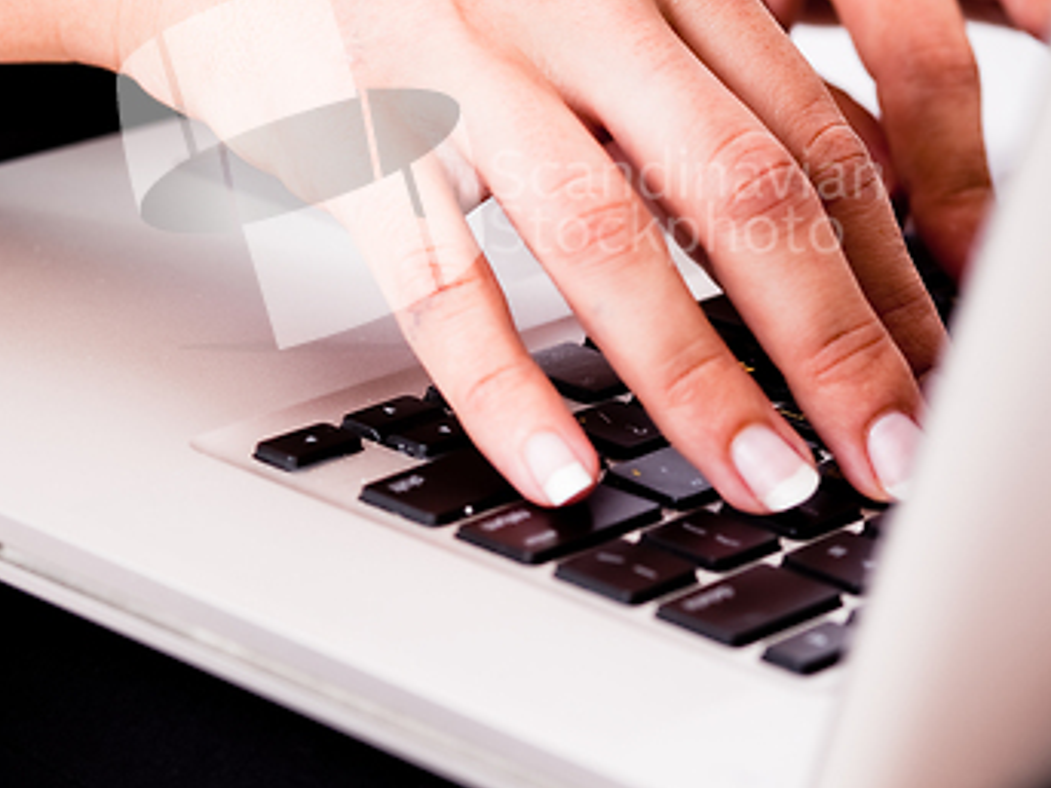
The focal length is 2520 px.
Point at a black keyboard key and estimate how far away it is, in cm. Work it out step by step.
Position in the image: (559, 525)
Endpoints: (461, 538), (660, 510)
Apparent size = √((660 − 461)² + (538 − 510)²) = 201 px
Real size ≈ 3.2 cm
Depth = focal length × real size ÷ apparent size = 2520 × 3.2 ÷ 201 = 40.1 cm
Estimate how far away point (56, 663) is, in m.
0.436
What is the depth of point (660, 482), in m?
0.416
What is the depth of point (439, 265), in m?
0.448
